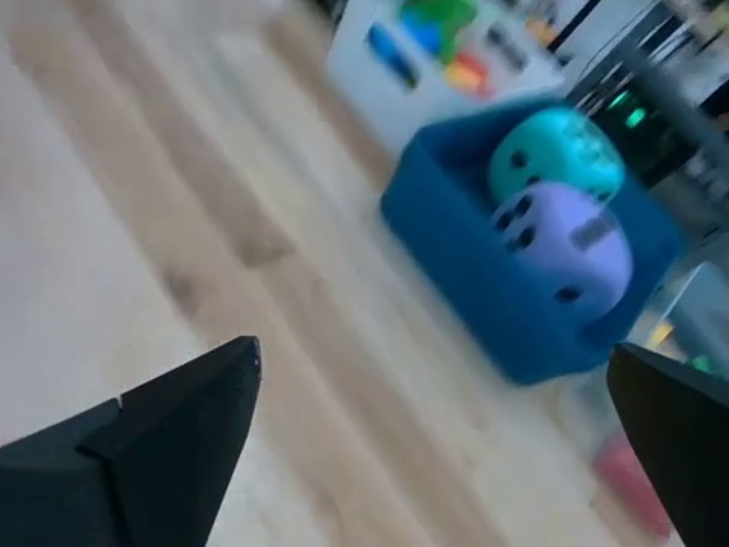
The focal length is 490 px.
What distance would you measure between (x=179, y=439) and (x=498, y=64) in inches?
20.18

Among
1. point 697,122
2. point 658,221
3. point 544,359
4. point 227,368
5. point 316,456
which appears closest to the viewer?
point 227,368

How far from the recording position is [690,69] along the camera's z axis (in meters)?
2.727

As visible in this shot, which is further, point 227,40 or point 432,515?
point 227,40

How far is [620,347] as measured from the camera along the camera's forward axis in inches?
4.01

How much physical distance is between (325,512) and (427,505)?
5.7 cm

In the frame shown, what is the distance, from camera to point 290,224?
310mm

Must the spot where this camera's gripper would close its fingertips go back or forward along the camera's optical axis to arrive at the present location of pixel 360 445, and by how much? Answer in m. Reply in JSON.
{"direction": "forward", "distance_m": 0.144}

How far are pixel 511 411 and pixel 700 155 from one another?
2.839m

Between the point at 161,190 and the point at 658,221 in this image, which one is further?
the point at 658,221

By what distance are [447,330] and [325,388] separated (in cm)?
10.3

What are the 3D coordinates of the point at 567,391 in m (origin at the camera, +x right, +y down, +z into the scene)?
(0.149, 0.086, 0.354)

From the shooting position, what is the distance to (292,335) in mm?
269

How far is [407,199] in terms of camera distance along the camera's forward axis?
0.327 meters

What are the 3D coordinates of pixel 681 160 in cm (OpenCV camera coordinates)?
(167.7, -59.9, 252.1)

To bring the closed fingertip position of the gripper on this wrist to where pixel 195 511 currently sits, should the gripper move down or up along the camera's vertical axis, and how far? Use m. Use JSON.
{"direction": "down", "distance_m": 0.020}

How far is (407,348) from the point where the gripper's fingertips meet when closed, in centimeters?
19.7

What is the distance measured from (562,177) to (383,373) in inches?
8.61

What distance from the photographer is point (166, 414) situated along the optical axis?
0.072 metres

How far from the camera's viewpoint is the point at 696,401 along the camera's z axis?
0.255 ft

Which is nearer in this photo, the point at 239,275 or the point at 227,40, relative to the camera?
the point at 239,275

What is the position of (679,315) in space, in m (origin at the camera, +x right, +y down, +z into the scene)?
(0.291, 0.039, 0.440)

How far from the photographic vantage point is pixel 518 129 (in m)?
0.412

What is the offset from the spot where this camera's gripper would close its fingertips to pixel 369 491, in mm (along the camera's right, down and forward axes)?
(-14, 88, 133)

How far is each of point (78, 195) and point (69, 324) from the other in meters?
0.071

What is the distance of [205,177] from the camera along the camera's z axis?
11.69 inches

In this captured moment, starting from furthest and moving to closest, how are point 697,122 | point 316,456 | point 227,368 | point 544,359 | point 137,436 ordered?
point 697,122 > point 544,359 > point 316,456 > point 227,368 > point 137,436
